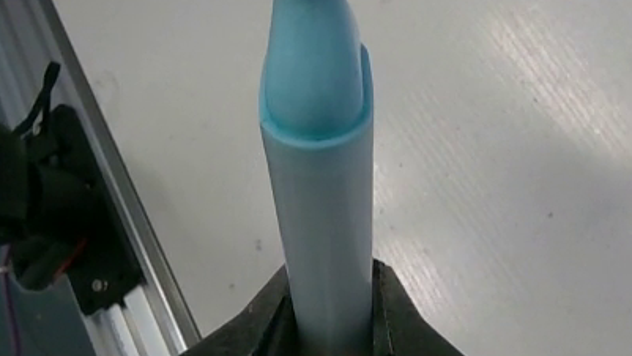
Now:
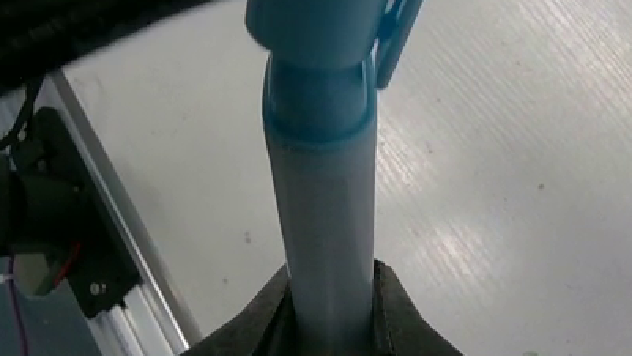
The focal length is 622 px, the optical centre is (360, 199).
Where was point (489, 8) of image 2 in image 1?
[512, 48]
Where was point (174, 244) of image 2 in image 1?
[182, 247]
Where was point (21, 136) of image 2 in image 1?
[35, 129]
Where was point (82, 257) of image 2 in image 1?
[86, 253]
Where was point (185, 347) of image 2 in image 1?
[183, 348]
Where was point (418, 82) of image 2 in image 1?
[440, 110]
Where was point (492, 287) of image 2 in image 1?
[497, 306]
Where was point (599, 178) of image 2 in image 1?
[605, 211]
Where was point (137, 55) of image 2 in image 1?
[163, 63]
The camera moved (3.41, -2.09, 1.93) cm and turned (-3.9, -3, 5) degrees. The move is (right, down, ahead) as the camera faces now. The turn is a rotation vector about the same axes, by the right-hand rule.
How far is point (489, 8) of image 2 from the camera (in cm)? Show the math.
Match in image 1: (512, 48)
Lens distortion: small
Corrected for the turn = (512, 48) rotated by (3.9, 3, -5) degrees = (534, -15)
Shift in x = 534 - 489 = 45 px
Pixels from centre = 534 - 360 = 174 px
Depth = (focal length * move right - pixels from centre * move ahead) / shift = (622 * 3.41 - 174 * 1.93) / 45 = (2121.02 - 335.82) / 45 = 1785.2 / 45 = 39.7 cm
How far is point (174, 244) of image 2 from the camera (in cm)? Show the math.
Match in image 1: (182, 247)
Lens distortion: small
Corrected for the turn = (182, 247) rotated by (3.9, 3, -5) degrees = (220, 218)
Shift in x = 220 - 174 = 46 px
Pixels from centre = 220 - 360 = -140 px
Depth = (focal length * move right - pixels from centre * move ahead) / shift = (622 * 3.41 - (-140) * 1.93) / 46 = (2121.02 - (-270.2)) / 46 = 2391.22 / 46 = 52.0 cm
